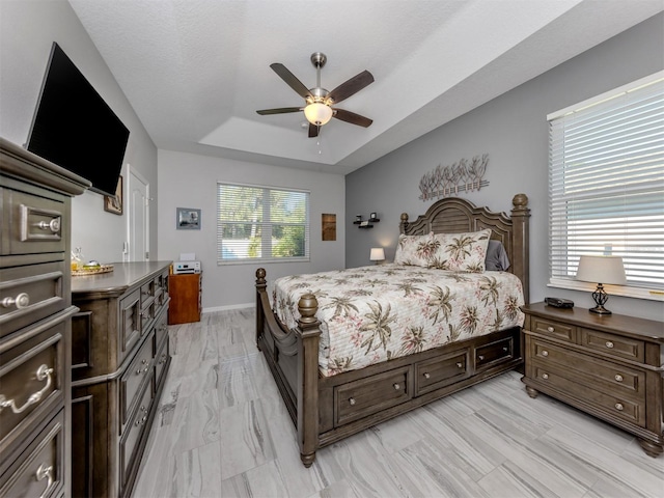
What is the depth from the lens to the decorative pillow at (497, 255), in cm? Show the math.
Opposite edges: (497, 240), (497, 271)
Real size parallel to the image plane ≈ 32.8 cm
Size in the image = 271 - 240 = 31 px
Focal length ≈ 270 px
Depth = focal length × real size / size in the image = 270 × 32.8 / 31 = 285.7 cm
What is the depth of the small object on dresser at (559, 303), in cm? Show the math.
Opposite edges: (543, 301), (574, 305)
Real size parallel to the image plane ≈ 25.3 cm
Size in the image = √((574 - 543)² + (305 - 301)²) = 31 px
Depth = focal length × real size / size in the image = 270 × 25.3 / 31 = 220.4 cm
